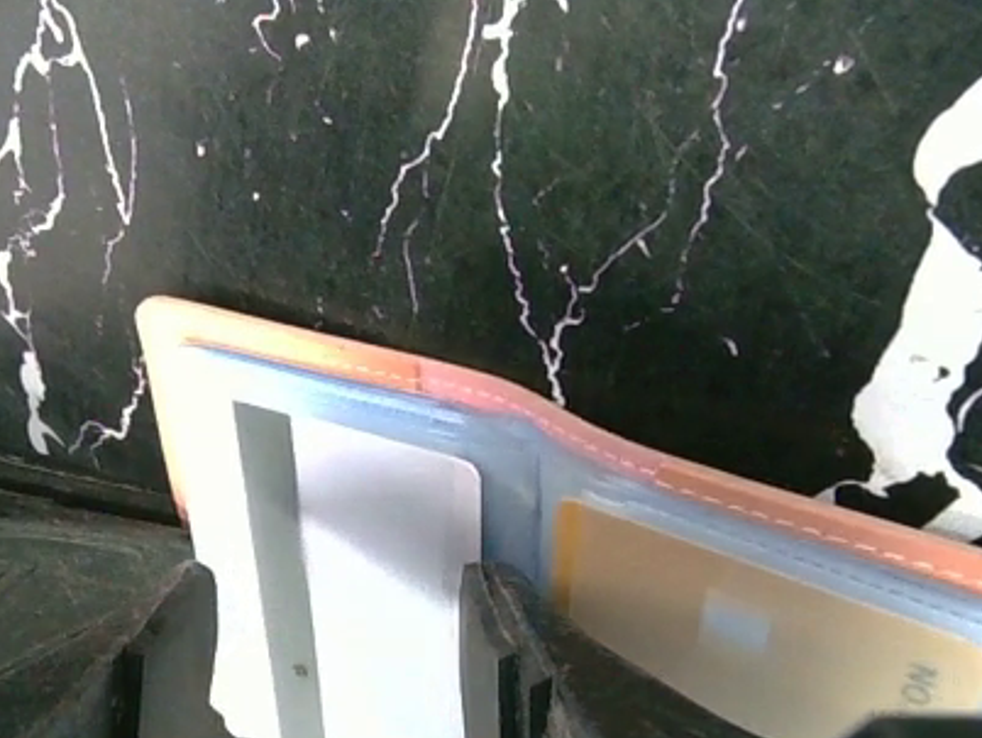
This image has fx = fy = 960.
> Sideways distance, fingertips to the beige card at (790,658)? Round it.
About 6 centimeters to the right, I think.
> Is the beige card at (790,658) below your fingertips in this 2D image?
Yes.
